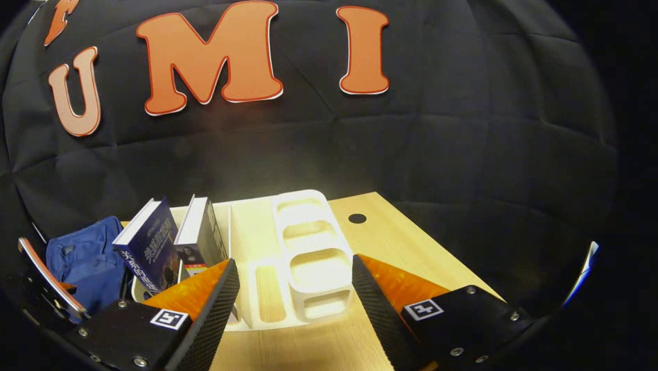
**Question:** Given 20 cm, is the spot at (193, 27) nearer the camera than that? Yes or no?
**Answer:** No.

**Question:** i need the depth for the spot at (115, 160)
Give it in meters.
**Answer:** 0.428

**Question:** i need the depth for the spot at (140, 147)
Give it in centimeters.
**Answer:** 43.0

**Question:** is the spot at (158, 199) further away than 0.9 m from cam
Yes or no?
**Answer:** No.

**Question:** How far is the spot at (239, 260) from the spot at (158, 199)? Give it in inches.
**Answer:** 14.2

